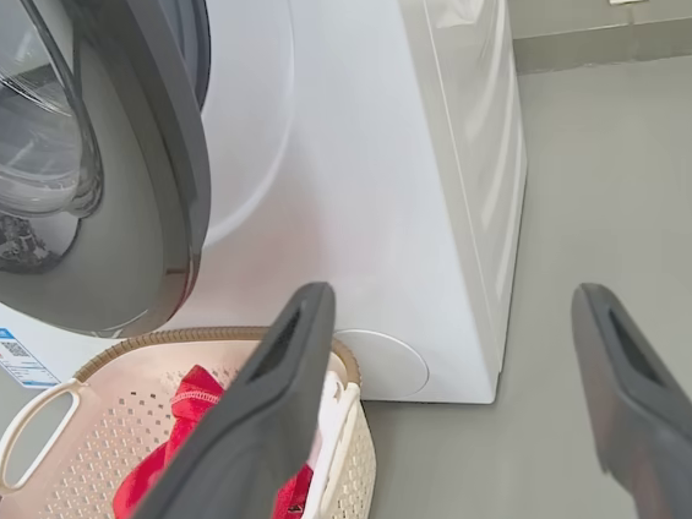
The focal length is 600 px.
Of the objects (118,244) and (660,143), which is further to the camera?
(660,143)

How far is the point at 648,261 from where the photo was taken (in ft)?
2.206

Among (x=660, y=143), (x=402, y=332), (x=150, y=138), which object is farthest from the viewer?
(x=660, y=143)

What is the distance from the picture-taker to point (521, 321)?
67.1 centimetres

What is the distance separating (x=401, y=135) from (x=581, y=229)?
0.442 meters

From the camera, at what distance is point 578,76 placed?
105.0cm

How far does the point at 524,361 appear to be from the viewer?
0.627m

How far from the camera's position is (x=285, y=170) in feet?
1.476

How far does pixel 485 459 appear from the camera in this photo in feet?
1.838

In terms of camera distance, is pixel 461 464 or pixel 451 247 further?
pixel 461 464

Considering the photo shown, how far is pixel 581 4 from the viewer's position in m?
1.101

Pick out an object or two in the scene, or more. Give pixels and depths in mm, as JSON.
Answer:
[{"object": "basket", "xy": [67, 487], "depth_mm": 600}, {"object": "door", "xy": [148, 181], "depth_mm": 327}]

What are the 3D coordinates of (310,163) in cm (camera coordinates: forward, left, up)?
(43.8, 2.4, 6.9)

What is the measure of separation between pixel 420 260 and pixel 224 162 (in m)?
0.172

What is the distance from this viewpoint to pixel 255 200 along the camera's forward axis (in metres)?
0.483

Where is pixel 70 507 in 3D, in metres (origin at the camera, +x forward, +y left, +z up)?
(0.595, 0.243, -0.221)

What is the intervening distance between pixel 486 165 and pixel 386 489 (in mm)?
319

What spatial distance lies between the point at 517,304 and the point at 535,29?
25.39 inches
